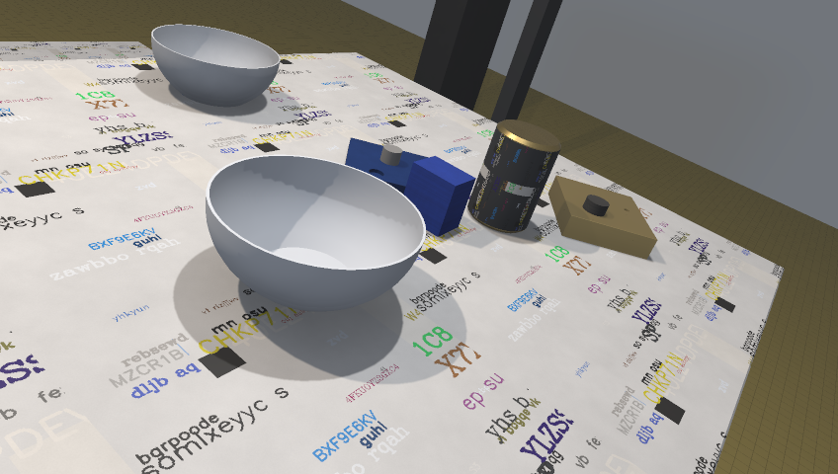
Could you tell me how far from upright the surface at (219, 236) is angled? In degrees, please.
~8 degrees
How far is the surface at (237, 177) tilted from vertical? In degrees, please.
~8 degrees
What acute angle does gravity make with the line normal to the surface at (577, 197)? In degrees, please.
~0 degrees
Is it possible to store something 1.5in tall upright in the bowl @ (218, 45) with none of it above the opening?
yes
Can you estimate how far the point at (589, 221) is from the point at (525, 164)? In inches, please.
~5.0in
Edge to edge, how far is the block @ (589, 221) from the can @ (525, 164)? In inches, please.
~1.8in
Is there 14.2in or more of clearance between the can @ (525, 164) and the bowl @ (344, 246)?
no
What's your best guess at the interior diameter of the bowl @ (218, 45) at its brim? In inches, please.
~5.9in
